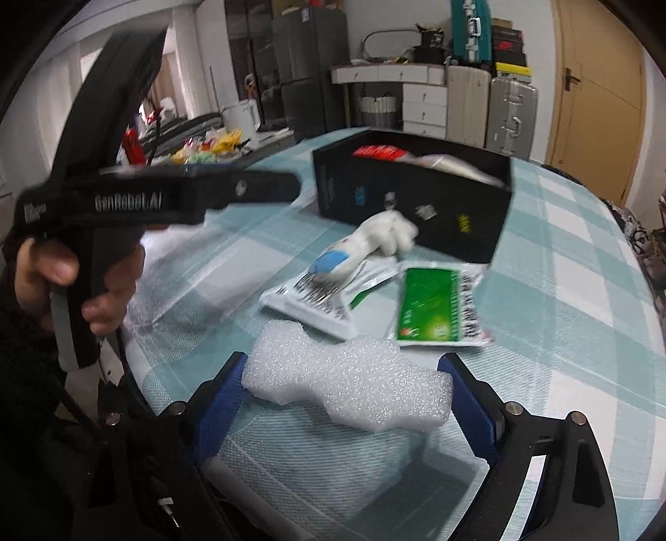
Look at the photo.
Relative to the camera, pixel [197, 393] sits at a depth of 3.0 in.
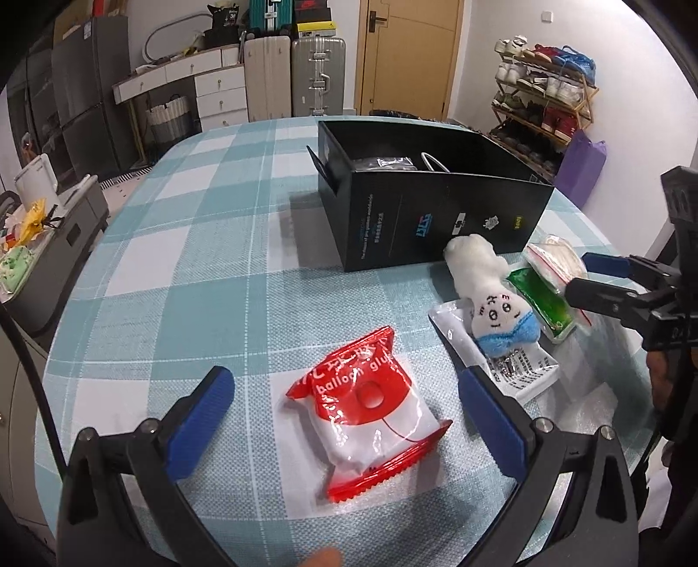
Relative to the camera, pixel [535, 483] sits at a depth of 1.6 in.
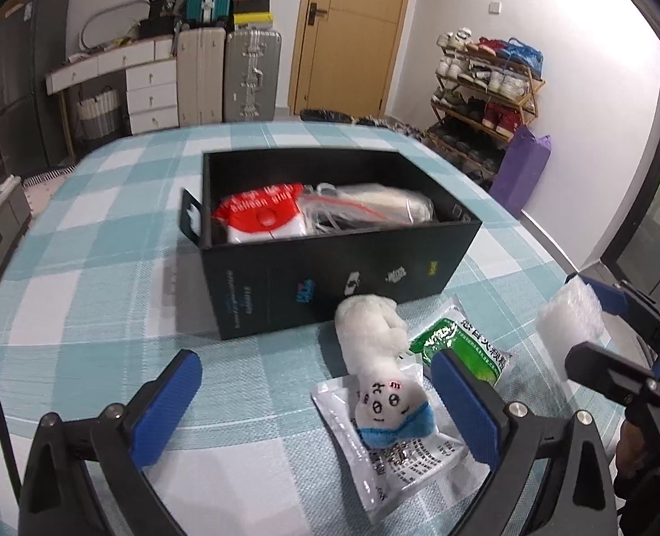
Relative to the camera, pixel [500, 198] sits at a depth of 47.2 in.
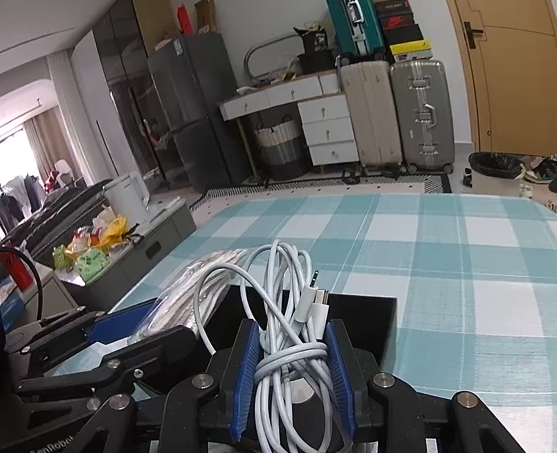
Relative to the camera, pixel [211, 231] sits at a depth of 21.9 in.
